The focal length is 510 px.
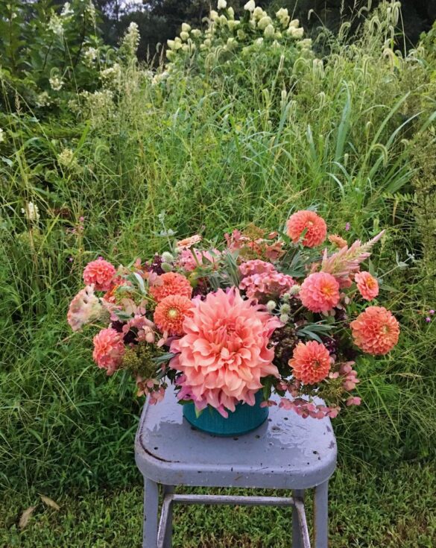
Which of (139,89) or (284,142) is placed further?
(139,89)

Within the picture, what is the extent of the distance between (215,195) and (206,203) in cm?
6

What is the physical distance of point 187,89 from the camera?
3223mm

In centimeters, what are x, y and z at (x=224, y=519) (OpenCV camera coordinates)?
(2, 88, 182)

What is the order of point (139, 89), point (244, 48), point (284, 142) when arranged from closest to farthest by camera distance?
point (284, 142) → point (139, 89) → point (244, 48)

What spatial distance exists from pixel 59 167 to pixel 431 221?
1679 mm

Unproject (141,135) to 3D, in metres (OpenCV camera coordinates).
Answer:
(-0.35, -0.63, 2.31)

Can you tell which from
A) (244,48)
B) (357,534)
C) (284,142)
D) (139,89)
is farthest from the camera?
(244,48)

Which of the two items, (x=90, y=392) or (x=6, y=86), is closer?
(x=90, y=392)

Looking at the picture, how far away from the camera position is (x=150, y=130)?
8.14ft

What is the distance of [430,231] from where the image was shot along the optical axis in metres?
1.86

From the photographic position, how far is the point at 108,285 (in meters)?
1.10

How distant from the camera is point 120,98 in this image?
268cm

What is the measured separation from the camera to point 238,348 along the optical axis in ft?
2.80

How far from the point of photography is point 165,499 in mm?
1431

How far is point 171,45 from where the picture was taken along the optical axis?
4.21 metres

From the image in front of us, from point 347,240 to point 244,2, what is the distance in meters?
14.8

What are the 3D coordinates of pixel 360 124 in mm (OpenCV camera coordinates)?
(718, -756, 2574)

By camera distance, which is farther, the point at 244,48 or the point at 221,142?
the point at 244,48

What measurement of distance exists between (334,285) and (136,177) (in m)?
1.53

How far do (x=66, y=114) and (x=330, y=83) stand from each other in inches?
56.1

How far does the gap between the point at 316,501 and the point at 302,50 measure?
320 cm

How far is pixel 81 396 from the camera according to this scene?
6.15ft
